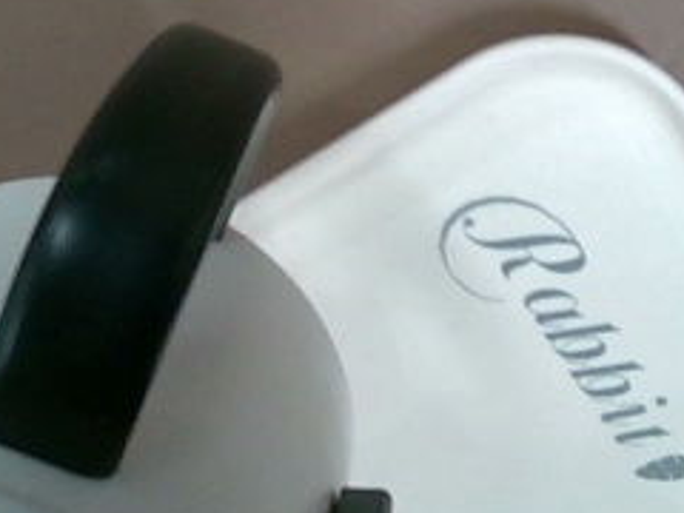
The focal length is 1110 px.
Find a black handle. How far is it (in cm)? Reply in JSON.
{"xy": [155, 175], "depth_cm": 10.8}
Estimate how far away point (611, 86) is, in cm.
22.7
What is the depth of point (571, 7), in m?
0.23
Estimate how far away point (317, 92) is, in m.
0.24
